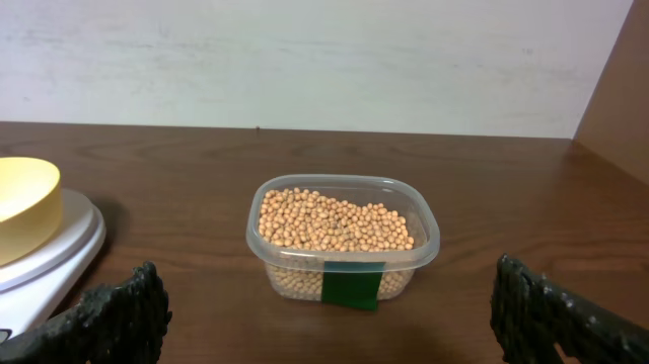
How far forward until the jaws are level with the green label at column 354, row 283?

13.4 cm

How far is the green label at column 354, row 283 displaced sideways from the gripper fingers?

right by 2.6 cm

